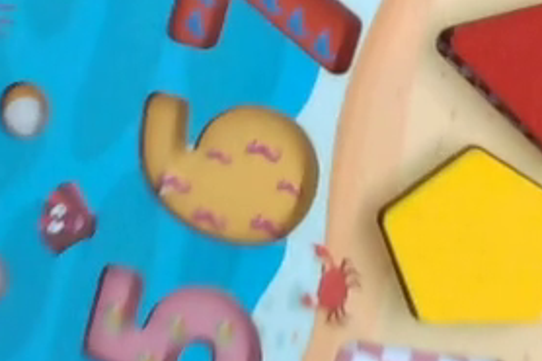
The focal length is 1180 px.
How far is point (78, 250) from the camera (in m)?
0.245
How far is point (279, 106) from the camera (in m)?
0.232
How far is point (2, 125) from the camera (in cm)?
24.7
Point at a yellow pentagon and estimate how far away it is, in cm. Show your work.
Location: (478, 235)
Endpoints: (477, 149), (477, 322)
Span in the image = 322 - 149 = 173 px
Physical span ≈ 3.3 cm
Depth = focal length * physical span / span in the image = 1180 * 3.3 / 173 = 22.5 cm
